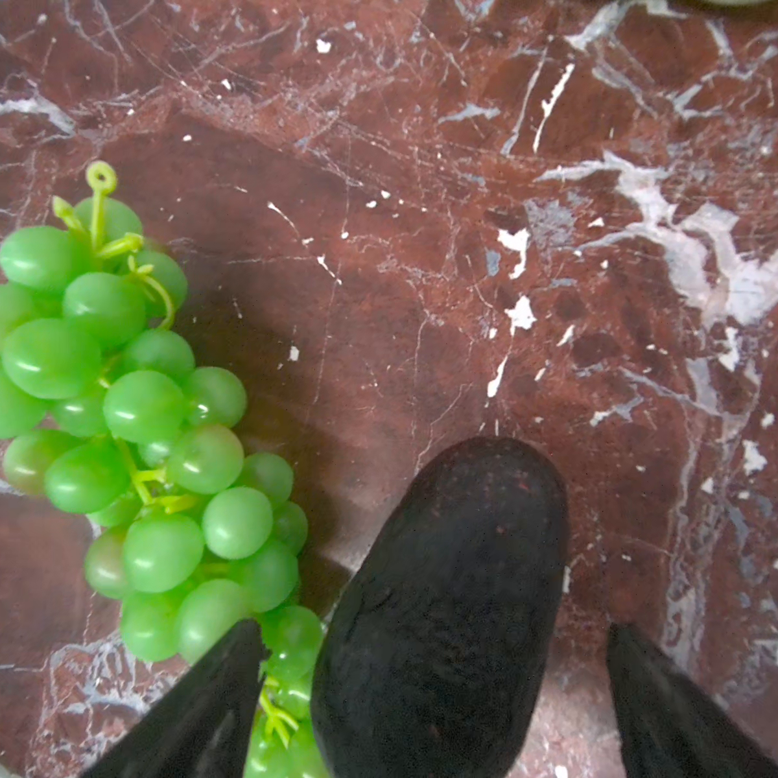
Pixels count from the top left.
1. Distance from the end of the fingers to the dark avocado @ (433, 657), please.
0.4 centimetres
